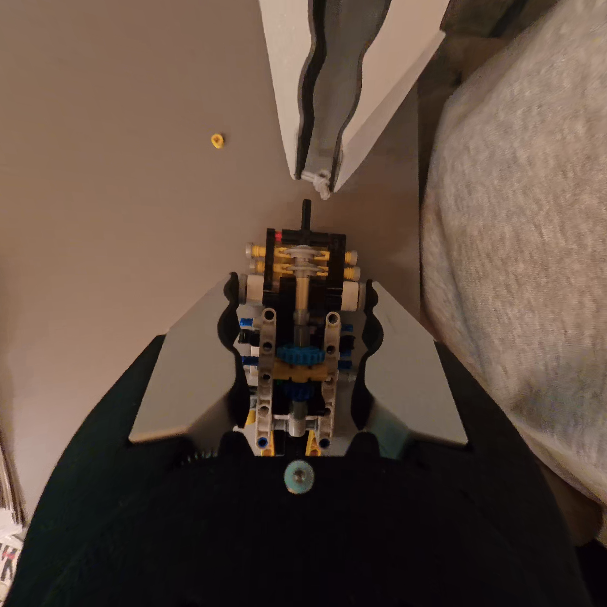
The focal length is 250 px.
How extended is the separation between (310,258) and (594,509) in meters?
0.297

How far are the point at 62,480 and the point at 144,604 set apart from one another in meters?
0.032

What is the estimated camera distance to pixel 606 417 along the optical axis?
0.093 metres

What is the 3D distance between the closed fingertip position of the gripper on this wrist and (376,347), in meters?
0.073

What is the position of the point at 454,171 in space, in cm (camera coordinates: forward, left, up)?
(13.0, -7.7, 6.7)

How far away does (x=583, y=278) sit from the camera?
0.103 meters

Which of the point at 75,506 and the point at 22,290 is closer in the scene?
the point at 75,506

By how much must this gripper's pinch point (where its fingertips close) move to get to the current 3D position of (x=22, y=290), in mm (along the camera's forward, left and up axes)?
(16, 186, -6)

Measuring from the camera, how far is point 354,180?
179 millimetres

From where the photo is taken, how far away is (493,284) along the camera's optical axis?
128mm

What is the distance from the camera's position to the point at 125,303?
17.2 centimetres

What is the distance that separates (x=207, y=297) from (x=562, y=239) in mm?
151

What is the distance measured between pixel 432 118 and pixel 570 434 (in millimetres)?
204

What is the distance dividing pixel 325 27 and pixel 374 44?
0.132 m

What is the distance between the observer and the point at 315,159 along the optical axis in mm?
177

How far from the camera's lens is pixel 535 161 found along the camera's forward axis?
0.339ft

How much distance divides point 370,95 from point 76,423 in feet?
0.820

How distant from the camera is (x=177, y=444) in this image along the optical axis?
60 mm

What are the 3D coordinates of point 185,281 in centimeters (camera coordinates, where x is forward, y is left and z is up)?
(17.4, 8.1, 1.5)

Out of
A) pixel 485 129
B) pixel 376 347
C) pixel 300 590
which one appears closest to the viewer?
pixel 300 590

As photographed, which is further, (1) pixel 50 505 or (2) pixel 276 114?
(2) pixel 276 114

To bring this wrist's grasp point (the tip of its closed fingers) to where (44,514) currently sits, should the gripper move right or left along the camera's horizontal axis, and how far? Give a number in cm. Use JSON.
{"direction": "left", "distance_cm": 4.9}

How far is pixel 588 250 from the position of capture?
0.330 ft

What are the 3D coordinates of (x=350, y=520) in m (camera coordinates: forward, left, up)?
(0.045, -0.008, -0.038)

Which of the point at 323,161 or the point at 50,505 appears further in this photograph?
the point at 323,161

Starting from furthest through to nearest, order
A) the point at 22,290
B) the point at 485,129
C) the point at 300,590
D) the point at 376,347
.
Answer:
the point at 22,290, the point at 485,129, the point at 376,347, the point at 300,590

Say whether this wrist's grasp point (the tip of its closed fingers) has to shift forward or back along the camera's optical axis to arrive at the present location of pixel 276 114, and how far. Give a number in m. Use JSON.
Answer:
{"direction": "forward", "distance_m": 0.024}
